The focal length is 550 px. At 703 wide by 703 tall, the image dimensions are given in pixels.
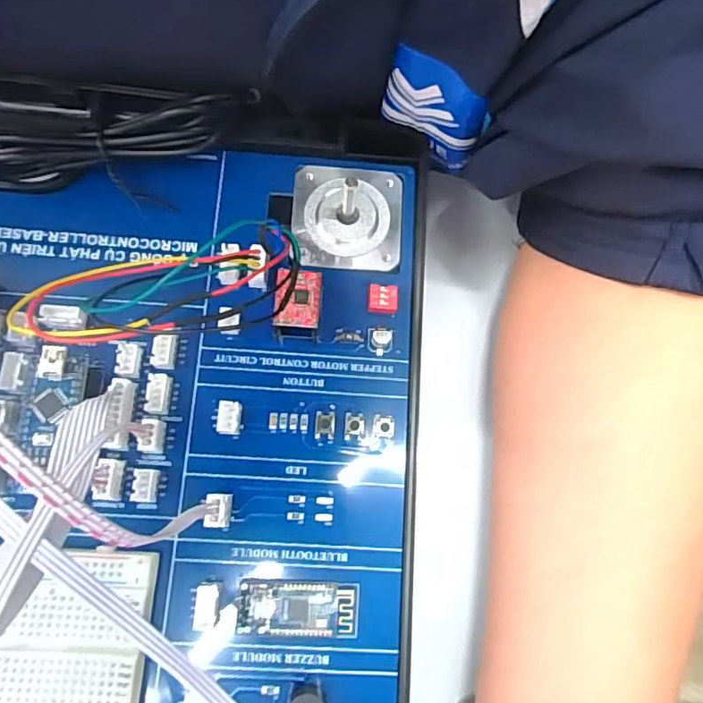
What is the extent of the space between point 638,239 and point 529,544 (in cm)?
10.6

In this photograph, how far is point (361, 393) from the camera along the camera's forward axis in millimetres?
197

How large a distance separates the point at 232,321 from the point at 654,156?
14.3cm

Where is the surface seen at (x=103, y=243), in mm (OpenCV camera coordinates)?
(-91, -40, 205)

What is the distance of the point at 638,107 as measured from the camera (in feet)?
0.484

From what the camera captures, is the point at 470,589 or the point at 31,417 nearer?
the point at 31,417

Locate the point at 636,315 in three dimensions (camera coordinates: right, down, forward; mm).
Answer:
(92, -12, 177)

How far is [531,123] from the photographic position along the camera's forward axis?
17.1 centimetres

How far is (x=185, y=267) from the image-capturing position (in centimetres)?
20.4

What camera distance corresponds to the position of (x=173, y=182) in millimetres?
212

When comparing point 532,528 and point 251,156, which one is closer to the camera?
point 532,528

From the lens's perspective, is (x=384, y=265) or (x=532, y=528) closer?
(x=532, y=528)

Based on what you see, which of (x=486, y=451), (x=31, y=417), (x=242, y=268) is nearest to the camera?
(x=31, y=417)

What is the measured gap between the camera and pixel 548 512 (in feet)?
0.580

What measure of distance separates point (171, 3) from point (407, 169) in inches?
3.86

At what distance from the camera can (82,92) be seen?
0.707ft

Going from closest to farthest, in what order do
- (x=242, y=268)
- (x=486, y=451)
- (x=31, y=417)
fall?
(x=31, y=417), (x=242, y=268), (x=486, y=451)

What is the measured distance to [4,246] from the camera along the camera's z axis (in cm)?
20.2

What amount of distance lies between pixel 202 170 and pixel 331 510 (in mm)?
136

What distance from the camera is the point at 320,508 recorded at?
0.185 metres

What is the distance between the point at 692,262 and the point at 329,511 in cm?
14.1

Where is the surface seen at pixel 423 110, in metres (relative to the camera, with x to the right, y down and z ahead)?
(0.027, -0.089, 0.204)

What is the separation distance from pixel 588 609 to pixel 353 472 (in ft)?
0.273
